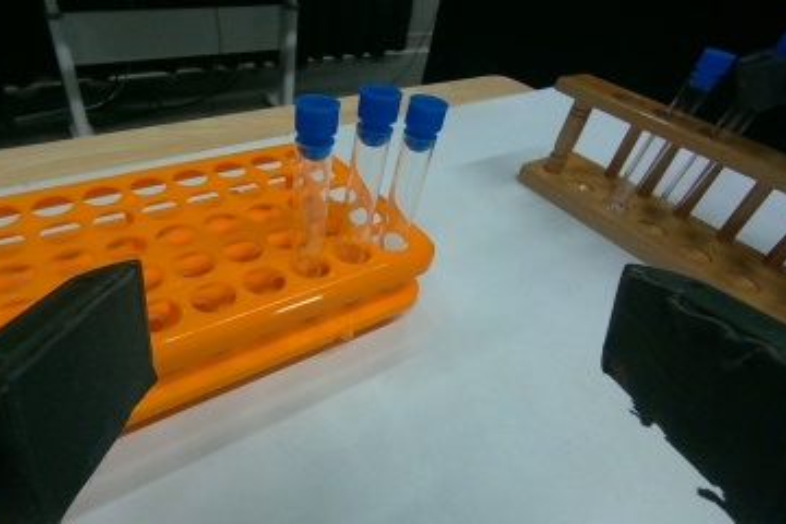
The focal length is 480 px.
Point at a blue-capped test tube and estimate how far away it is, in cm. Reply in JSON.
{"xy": [378, 94], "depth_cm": 17.5}
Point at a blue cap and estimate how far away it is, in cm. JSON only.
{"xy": [317, 105], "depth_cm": 16.5}
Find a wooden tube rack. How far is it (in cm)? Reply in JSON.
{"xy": [680, 245], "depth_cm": 31.6}
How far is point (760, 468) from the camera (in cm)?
5.9
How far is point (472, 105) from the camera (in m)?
0.509
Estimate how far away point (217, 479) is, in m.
0.183
